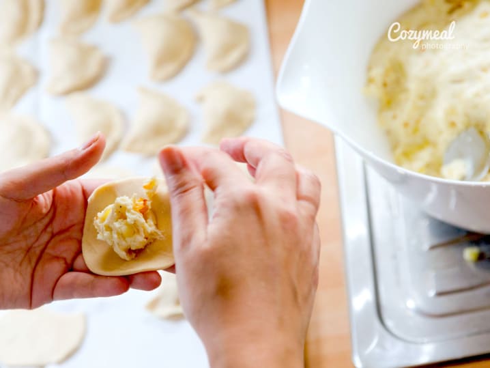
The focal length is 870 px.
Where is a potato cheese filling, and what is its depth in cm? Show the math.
Pixel: (129, 223)
Edges: (112, 248), (157, 182)
Apparent span = sqrt((157 - 112)**2 + (248 - 182)**2) = 80 px
Real span ~ 5.1 cm
Depth = focal length * real span / apparent span = 870 * 5.1 / 80 = 55.5 cm
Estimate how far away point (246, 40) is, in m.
0.775
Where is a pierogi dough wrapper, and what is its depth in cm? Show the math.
Pixel: (106, 252)
Edges: (111, 275), (147, 178)
Apparent span = sqrt((147 - 111)**2 + (275 - 178)**2) = 103 px
Real span ~ 6.9 cm
Depth = focal length * real span / apparent span = 870 * 6.9 / 103 = 58.3 cm
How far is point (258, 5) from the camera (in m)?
0.798
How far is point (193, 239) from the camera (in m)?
0.436
